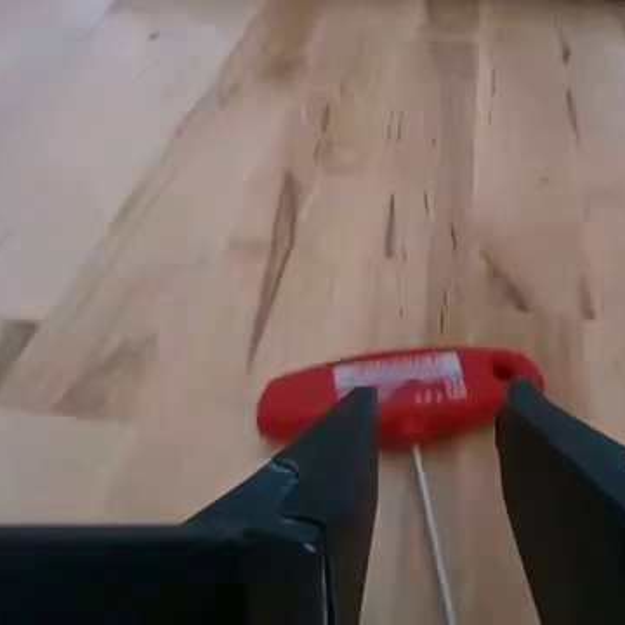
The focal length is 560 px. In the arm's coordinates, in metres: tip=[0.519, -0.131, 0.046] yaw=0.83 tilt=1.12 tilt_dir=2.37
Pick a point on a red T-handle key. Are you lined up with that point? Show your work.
Red T-handle key: pixel (441, 384)
Going straight down, the gripper lands at: (415, 523)
Offset right in the image ≈ 0.006 m
Offset up in the image ≈ 0.032 m
Image right, in the arm's axes = (cos(yaw), sin(yaw)) = (cos(0.83), sin(0.83)) = (0.675, 0.738)
Image up, in the arm's axes = (-sin(yaw), cos(yaw)) = (-0.738, 0.675)
Move = offset right × image right + offset up × image up = 0.006 × (0.675, 0.738) + 0.032 × (-0.738, 0.675) = (-0.020, 0.026) m
New position = tip + move = (0.519, -0.131) + (-0.020, 0.026) = (0.499, -0.105) m
Length of the move = √((-0.020)² + 0.026²) = 0.033 m
Lined up (within 0.02 m)? 0.033 ≥ 0.02, so no
